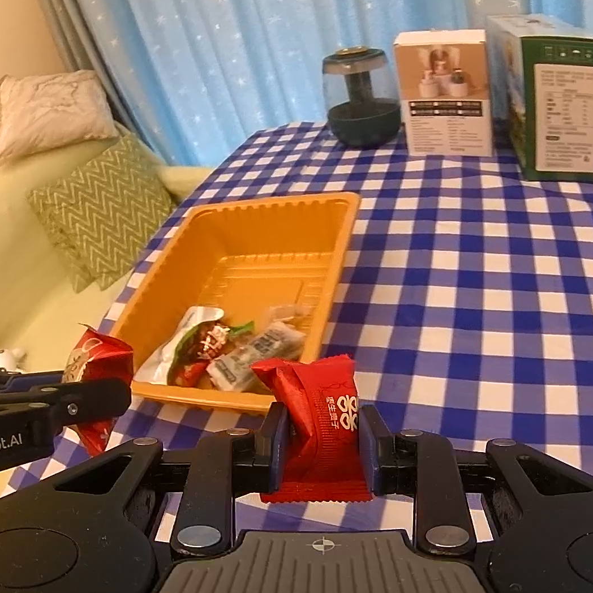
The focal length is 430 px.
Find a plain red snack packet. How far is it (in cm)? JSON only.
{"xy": [318, 392], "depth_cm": 14.2}
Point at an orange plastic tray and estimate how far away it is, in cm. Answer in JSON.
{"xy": [246, 257], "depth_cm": 52.0}
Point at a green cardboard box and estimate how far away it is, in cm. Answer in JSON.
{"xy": [551, 71], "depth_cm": 39.6}
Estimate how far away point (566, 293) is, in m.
0.369
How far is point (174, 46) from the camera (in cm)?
106.6
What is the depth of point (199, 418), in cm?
36.6
